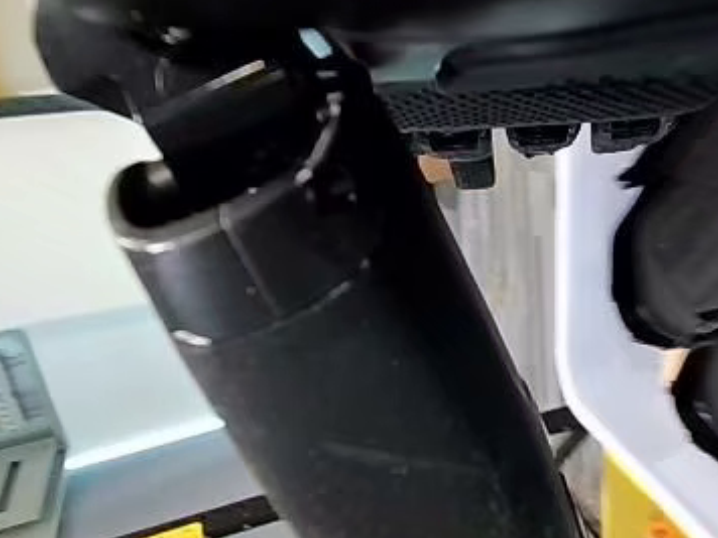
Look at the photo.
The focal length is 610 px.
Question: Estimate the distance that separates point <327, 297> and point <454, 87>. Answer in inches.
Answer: Roughly 1.1 inches.

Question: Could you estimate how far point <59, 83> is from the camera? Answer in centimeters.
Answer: Roughly 6.7 centimeters.

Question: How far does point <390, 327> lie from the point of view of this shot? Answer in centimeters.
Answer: Roughly 6.6 centimeters.

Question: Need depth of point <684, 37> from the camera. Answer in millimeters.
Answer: Roughly 53 millimeters.

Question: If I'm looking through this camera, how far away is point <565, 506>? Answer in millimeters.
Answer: Roughly 87 millimeters.

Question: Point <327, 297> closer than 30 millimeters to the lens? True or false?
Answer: False.

